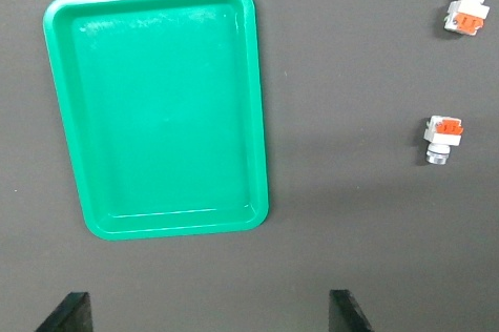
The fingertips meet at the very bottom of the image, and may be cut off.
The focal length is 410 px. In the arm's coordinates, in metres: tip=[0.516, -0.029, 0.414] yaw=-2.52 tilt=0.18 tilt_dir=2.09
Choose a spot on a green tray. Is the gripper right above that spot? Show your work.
Green tray: pixel (160, 106)
Where the gripper would land: (235, 129)
Error right in the image ≈ -0.103 m
Error up in the image ≈ 0.035 m
Image right, in the arm's axes = (cos(yaw), sin(yaw)) = (cos(-2.52), sin(-2.52)) = (-0.813, -0.582)
Image up, in the arm's axes = (-sin(yaw), cos(yaw)) = (0.582, -0.813)
Move = error right × image right + error up × image up = -0.103 × (-0.813, -0.582) + 0.035 × (0.582, -0.813) = (0.104, 0.031) m
Goal = tip + move = (0.516, -0.029) + (0.104, 0.031) = (0.620, 0.002) m
Distance to move = √(0.104² + 0.031²) = 0.109 m
Lined up (within 0.02 m)? 0.109 ≥ 0.02, so no
